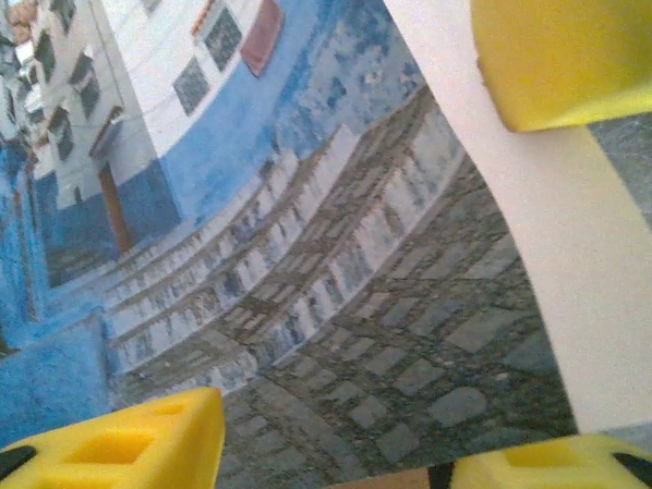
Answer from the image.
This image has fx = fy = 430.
Is it the spot at (58, 424) or the spot at (107, 43) that's farther from the camera?
Answer: The spot at (107, 43) is further.
I'm trying to figure out if the spot at (84, 434) or the spot at (5, 319) is closer to the camera. Which?
Answer: Pretty sure it's the spot at (84, 434).
Give me the depth of the spot at (205, 158). A rough figure will do.
Answer: Somewhere near 7 inches.
If you stretched a string from the spot at (205, 158) straight to the spot at (107, 43), how long would it be? A rough figure will do.
Answer: approx 4 inches
